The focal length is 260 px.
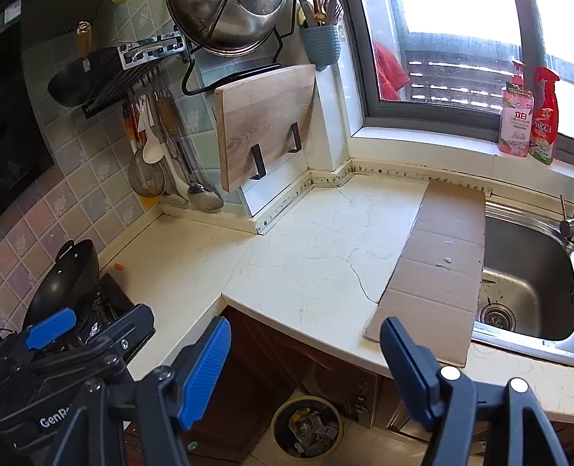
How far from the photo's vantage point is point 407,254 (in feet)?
1.515

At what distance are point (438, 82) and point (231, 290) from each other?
83.0cm

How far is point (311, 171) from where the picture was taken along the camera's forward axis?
77.8 cm

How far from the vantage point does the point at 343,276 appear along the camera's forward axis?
47.6 centimetres

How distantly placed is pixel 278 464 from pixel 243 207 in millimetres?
986

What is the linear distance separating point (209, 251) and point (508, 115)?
866 millimetres

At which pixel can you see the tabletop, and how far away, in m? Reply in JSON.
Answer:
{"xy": [304, 257], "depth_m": 0.542}

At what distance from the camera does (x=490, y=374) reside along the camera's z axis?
9.54 inches

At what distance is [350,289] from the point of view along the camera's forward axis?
0.445m

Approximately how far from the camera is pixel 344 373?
43.1 cm

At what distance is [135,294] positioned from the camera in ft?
1.956

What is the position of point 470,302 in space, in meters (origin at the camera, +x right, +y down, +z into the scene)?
(0.299, 0.111, 0.338)

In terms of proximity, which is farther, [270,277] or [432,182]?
[432,182]

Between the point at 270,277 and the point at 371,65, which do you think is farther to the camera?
the point at 371,65

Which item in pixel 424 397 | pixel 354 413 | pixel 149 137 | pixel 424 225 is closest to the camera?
pixel 424 397

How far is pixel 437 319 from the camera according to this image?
13.32 inches

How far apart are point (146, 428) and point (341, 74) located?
804 millimetres

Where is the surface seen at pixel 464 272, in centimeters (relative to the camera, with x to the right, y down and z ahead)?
(32.0, 6.6, 38.7)

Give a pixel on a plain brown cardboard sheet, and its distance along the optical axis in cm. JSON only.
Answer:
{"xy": [440, 274], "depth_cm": 40.2}

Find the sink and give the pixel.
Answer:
(529, 282)
